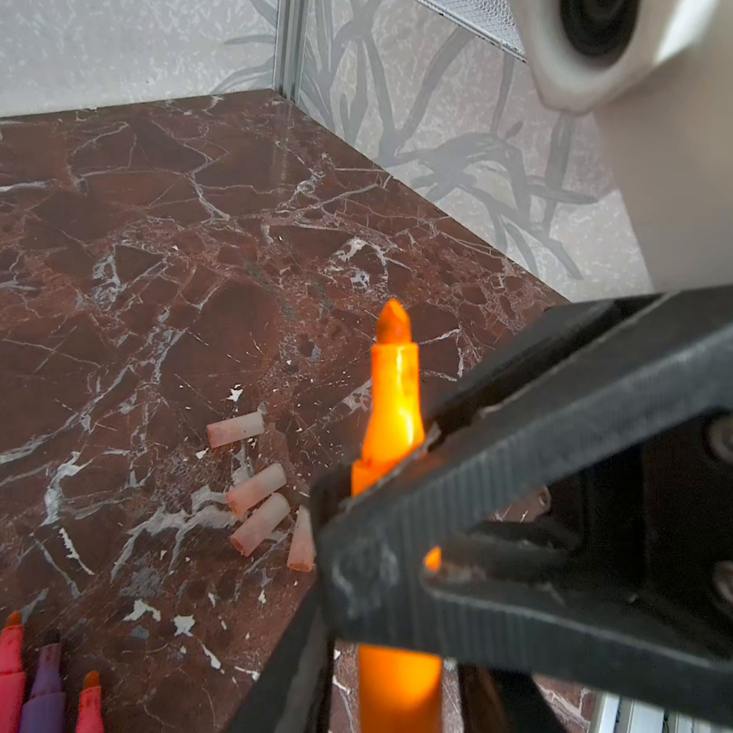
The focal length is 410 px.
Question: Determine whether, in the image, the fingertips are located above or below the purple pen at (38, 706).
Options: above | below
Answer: above

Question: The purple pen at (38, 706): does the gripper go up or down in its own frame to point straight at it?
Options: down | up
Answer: down

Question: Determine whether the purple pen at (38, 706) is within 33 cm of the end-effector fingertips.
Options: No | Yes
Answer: Yes

